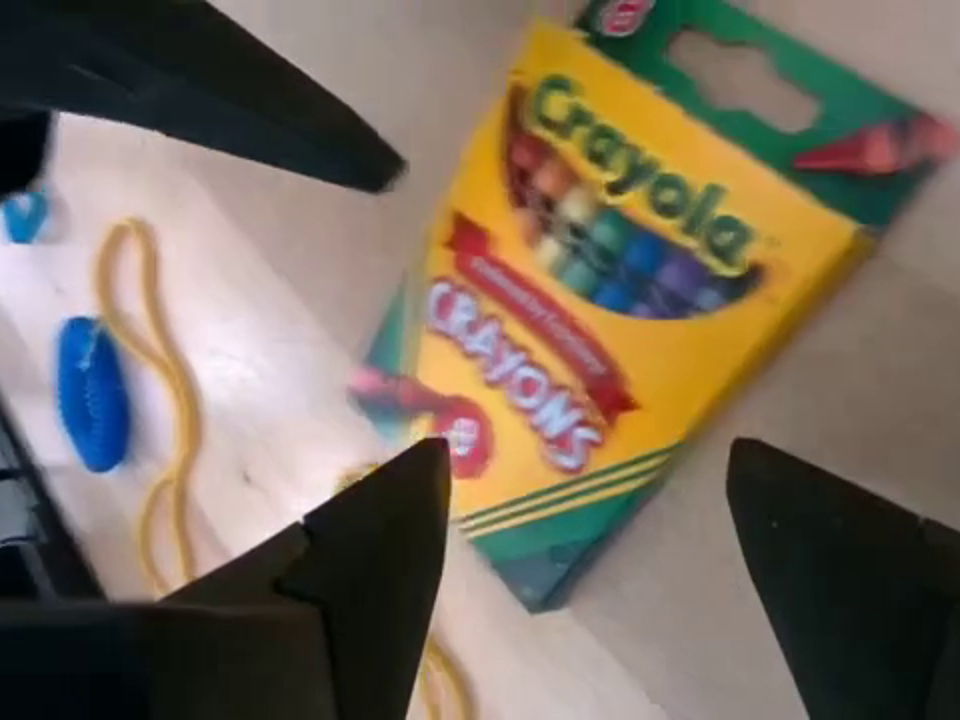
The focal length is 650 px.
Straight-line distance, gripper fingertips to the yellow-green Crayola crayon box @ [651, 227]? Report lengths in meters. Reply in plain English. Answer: I'd put it at 0.043 m.
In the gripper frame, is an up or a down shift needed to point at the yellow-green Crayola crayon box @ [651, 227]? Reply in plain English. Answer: It's up in the gripper's frame.
